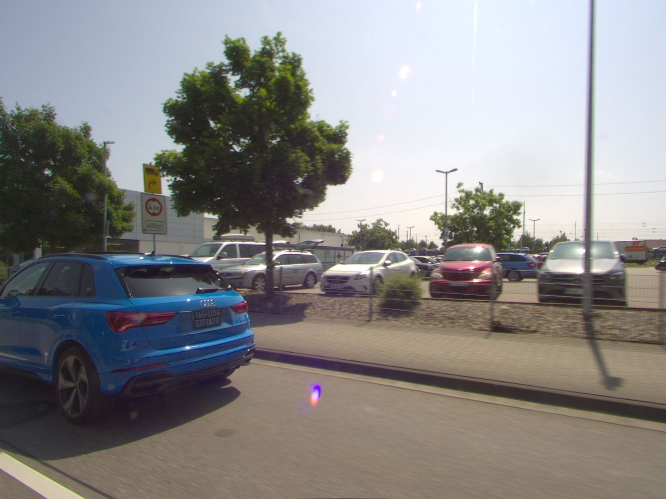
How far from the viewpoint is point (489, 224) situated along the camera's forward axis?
28377mm

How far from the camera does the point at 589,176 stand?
7.65 meters

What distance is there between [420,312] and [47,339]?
6808 millimetres

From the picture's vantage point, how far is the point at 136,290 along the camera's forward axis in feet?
12.2

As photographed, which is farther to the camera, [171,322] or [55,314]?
[55,314]

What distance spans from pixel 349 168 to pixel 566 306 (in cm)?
609

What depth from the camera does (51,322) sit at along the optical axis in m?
4.13

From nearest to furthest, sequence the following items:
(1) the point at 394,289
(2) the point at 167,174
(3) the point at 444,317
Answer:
(3) the point at 444,317, (1) the point at 394,289, (2) the point at 167,174

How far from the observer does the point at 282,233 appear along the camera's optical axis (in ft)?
41.5

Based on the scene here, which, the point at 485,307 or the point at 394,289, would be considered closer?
the point at 485,307

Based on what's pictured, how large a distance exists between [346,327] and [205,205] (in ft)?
18.9

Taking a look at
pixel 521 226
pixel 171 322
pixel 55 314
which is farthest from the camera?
pixel 521 226

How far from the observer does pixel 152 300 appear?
358cm

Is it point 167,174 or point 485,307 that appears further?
point 167,174

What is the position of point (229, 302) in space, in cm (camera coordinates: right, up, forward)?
(-95, -47, 379)

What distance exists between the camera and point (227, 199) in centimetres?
1050

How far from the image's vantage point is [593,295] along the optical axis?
24.6 ft

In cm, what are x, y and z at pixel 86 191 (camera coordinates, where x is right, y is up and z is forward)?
(-1027, 234, 1737)

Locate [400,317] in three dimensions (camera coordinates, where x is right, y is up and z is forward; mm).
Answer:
(1489, -1434, 8967)

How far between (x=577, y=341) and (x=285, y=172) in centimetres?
724

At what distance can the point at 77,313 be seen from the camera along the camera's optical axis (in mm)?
3942

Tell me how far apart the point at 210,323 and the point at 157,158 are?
975cm

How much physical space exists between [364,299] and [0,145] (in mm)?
16493
